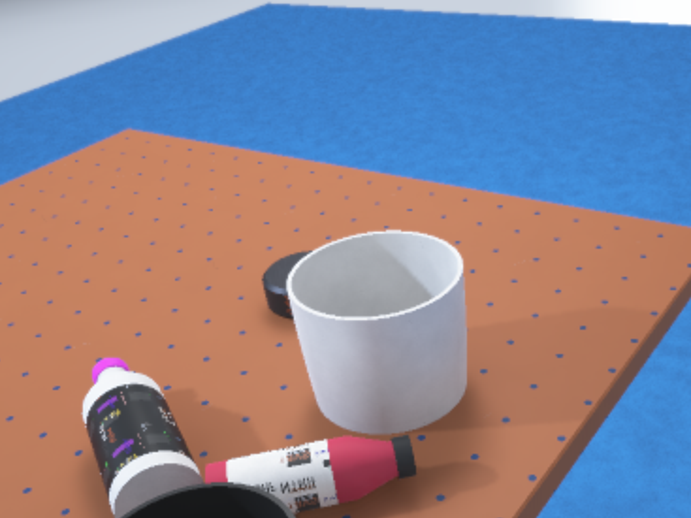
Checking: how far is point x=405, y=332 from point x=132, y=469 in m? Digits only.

0.211

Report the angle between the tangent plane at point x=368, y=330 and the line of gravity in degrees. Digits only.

0

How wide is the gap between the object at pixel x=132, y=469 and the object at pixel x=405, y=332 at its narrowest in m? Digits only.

0.109

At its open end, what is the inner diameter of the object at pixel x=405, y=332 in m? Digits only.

0.132

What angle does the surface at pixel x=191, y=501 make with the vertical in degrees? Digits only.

1

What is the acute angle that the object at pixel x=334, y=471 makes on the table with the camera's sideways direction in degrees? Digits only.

7

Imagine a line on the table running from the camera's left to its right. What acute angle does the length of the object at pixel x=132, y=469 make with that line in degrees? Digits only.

66

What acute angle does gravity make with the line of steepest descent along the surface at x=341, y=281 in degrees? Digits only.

2

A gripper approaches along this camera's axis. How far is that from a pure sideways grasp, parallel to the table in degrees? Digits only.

28

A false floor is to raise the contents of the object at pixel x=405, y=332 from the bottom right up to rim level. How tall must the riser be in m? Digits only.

0.106

